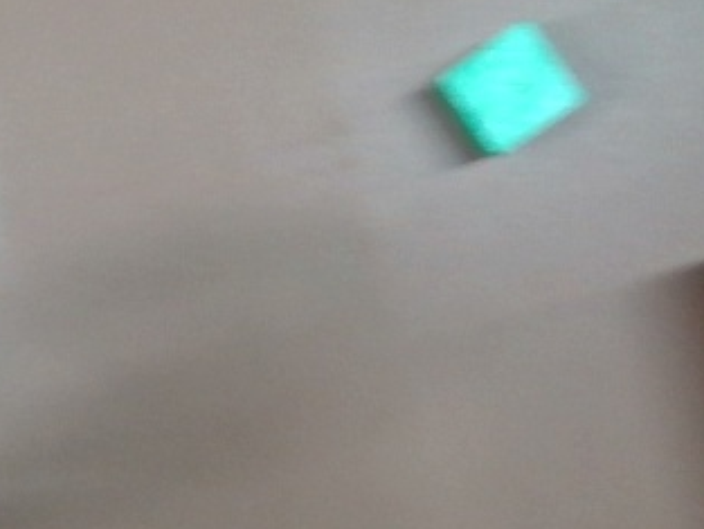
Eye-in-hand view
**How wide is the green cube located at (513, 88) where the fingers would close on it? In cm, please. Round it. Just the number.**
6

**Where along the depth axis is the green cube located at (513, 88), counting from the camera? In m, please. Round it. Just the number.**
0.43

